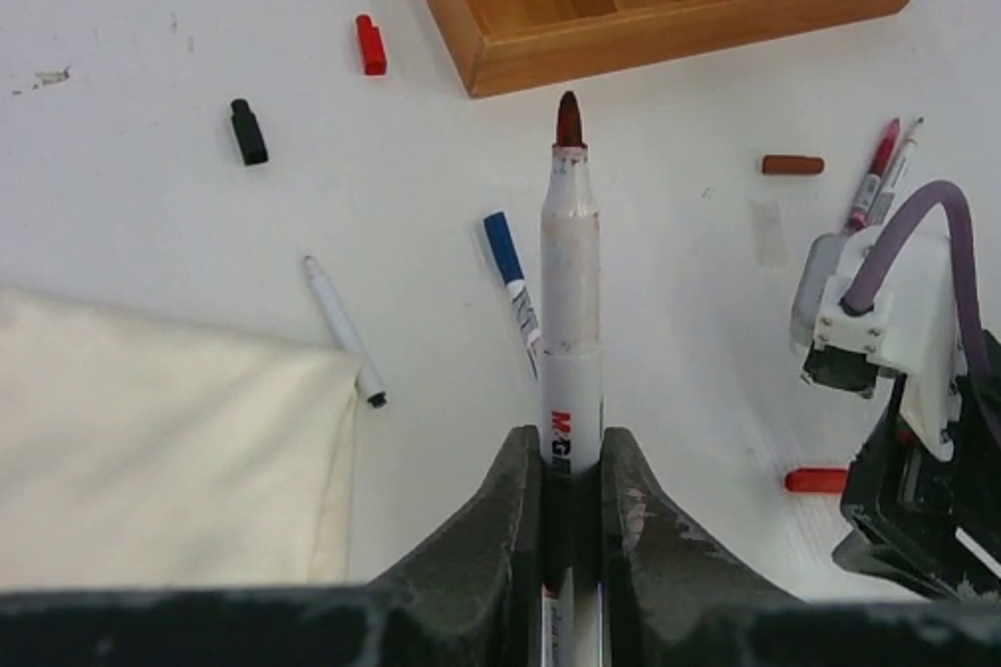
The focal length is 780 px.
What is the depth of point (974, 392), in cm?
27.4
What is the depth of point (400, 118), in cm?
42.7
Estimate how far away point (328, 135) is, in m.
0.412
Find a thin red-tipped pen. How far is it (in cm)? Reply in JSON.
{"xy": [567, 135], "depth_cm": 9.9}
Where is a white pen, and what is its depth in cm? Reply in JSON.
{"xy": [320, 284], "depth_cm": 37.9}
